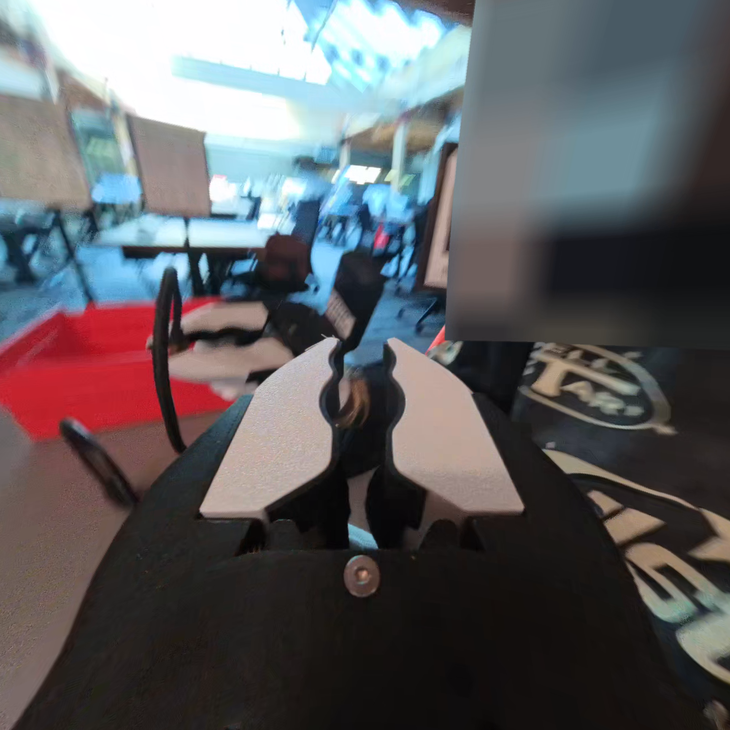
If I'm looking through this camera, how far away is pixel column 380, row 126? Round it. 192 in.
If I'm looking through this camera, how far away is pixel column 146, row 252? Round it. 59 in.
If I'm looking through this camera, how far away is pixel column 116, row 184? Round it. 174 in.
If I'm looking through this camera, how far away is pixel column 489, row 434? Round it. 3 in.
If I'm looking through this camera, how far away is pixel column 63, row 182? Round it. 41 in.
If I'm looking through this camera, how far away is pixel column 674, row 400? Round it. 8 in.
